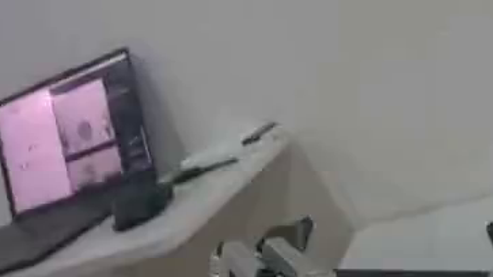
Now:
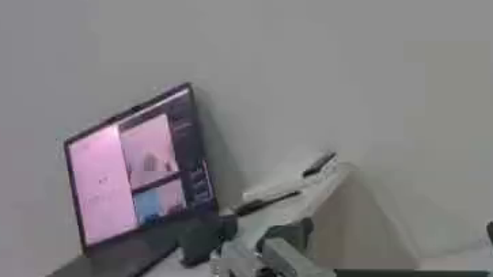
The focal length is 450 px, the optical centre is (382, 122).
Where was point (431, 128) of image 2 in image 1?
[369, 100]
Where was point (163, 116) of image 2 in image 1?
[98, 81]
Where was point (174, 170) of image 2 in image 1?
[110, 137]
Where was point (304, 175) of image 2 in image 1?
[244, 144]
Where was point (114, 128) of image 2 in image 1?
[46, 93]
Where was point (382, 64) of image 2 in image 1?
[322, 36]
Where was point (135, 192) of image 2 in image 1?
[68, 159]
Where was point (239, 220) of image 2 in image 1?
[175, 188]
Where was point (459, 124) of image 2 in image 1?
[396, 97]
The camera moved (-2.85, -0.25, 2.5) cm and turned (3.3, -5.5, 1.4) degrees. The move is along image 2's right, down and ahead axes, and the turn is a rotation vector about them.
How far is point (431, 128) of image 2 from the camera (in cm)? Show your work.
Same point in image 1: (369, 100)
Lens distortion: small
With the camera's turn undone = (369, 100) rotated by (-3.3, 5.5, -1.4) degrees = (412, 126)
Parallax in x = 412 - 431 = -19 px
Pixels from centre = 412 - 382 = 30 px
Depth = (focal length · move right - pixels from centre · move ahead) / parallax = (450 · (-2.85) - 30 · 2.5) / (-19) = (-1282.5 - 75) / (-19) = -1357.5 / (-19) = 71.4 cm
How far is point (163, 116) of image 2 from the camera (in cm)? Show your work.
Same point in image 1: (98, 81)
Lens distortion: small
With the camera's turn undone = (98, 81) rotated by (-3.3, 5.5, -1.4) degrees = (155, 115)
Parallax in x = 155 - 163 = -8 px, too small to triangulate
Depth ≈ 85.0 cm
